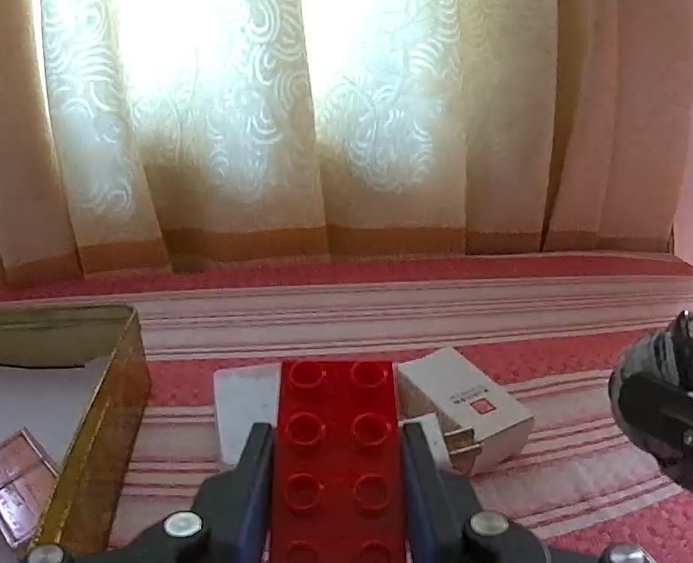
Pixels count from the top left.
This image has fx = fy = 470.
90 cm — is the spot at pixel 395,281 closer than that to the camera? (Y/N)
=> Y
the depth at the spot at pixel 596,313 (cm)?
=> 38.0
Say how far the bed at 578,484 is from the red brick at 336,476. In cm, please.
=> 16.9
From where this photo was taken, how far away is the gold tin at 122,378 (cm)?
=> 21.5
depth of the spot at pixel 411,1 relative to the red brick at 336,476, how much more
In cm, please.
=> 26.8
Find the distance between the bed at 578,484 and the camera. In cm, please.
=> 19.9
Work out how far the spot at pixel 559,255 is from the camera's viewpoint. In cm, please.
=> 51.5
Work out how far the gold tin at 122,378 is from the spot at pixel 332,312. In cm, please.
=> 18.9
